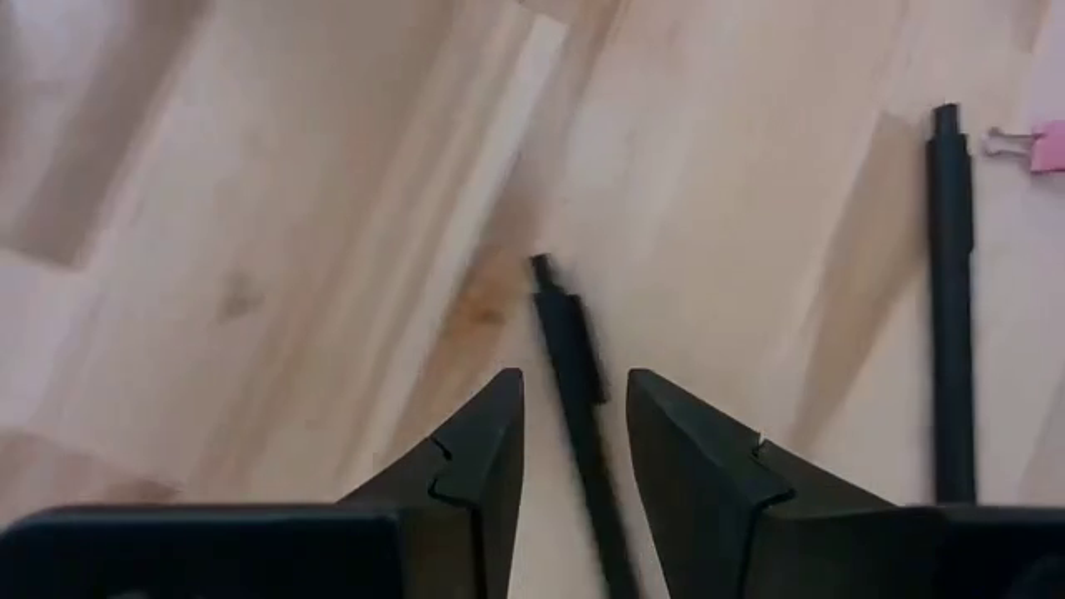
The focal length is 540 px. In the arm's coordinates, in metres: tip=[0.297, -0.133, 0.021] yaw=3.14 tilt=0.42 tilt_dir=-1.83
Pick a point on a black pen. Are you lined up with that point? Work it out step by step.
Black pen: at (952, 238)
Where the gripper would land: (561, 384)
Offset right in the image ≈ 0.113 m
Offset up in the image ≈ 0.040 m
Image right, in the arm's axes = (cos(yaw), sin(yaw)) = (cos(3.14), sin(3.14)) = (-1.000, 0.002)
Image up, in the arm's axes = (-sin(yaw), cos(yaw)) = (-0.002, -1.000)
Move = offset right * image right + offset up * image up = 0.113 * (-1.000, 0.002) + 0.040 * (-0.002, -1.000) = (-0.113, -0.040) m
New position = tip + move = (0.297, -0.133) + (-0.113, -0.040) = (0.184, -0.173) m
Distance to move = sqrt((-0.113)^2 + (-0.040)^2) = 0.120 m
Lined up (within 0.02 m)? 0.120 >= 0.02, so no
